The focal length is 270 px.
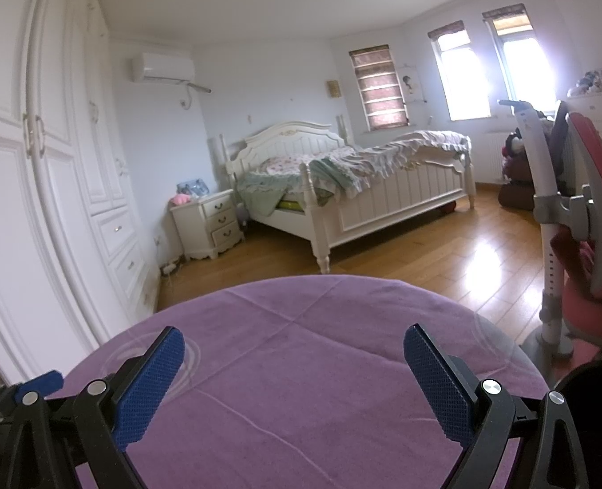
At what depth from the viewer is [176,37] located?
8.148 ft

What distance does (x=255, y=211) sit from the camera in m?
2.878

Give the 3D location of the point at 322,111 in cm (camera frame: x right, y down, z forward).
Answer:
(35.1, -205.4, 387.8)

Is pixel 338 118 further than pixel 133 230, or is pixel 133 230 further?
pixel 338 118

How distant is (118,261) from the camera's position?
1.179 metres

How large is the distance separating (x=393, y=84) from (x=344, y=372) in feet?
15.093

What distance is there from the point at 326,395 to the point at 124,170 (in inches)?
91.04

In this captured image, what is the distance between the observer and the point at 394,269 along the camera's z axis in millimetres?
1647

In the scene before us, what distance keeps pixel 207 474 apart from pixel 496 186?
3.837 m

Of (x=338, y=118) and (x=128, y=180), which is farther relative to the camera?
(x=338, y=118)

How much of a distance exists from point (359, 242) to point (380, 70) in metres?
3.263

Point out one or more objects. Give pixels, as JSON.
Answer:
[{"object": "red chair", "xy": [600, 226]}]

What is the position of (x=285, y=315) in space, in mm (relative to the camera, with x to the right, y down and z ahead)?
(-20, 92, 347)

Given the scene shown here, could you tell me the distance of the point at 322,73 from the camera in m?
3.747

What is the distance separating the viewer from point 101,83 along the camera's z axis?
139.8 cm

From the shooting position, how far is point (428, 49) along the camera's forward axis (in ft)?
9.846

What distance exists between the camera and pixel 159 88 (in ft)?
8.259

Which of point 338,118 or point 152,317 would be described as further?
point 338,118
